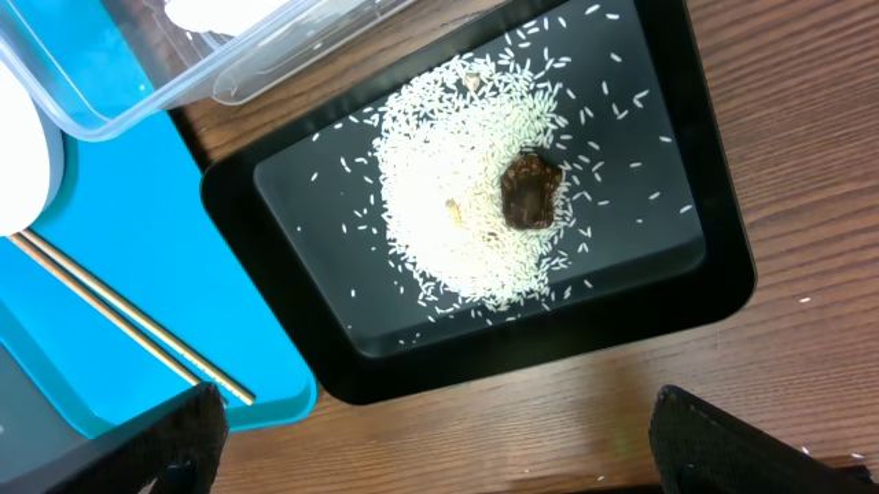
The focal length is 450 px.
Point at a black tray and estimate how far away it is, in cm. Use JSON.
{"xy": [316, 358], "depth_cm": 31.5}
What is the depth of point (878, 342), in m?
0.259
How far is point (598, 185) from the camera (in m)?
0.253
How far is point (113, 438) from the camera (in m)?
0.068
